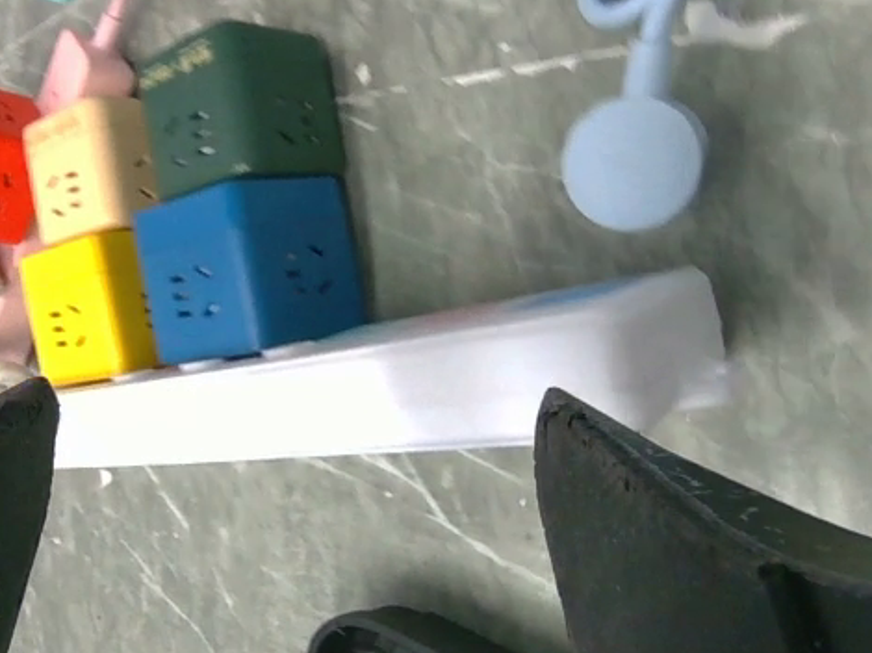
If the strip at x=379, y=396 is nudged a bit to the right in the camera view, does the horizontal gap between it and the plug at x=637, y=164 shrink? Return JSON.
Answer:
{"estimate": "yes"}
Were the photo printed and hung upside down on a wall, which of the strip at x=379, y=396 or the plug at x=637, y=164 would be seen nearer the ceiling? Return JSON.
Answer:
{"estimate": "the strip"}
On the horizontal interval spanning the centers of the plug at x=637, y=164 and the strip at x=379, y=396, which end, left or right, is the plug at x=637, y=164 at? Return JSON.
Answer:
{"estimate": "right"}
